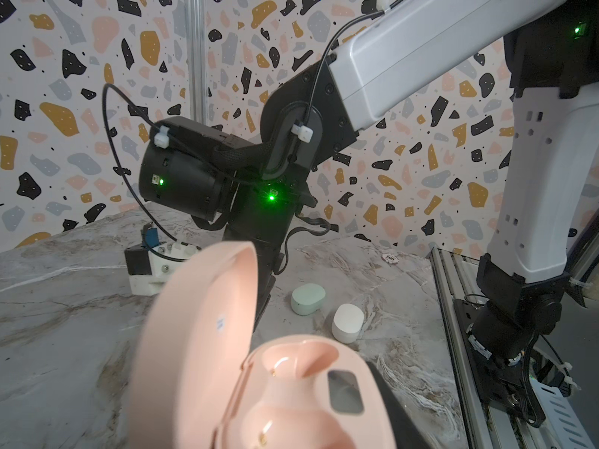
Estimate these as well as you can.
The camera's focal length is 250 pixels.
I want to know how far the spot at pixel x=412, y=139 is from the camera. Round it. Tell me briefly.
The camera is 62 centimetres from the spot at pixel x=412, y=139.
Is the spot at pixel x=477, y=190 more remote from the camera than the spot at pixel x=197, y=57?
no
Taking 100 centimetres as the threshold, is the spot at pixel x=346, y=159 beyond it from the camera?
no
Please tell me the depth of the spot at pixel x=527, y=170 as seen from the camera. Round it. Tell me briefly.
Close to 26 centimetres.
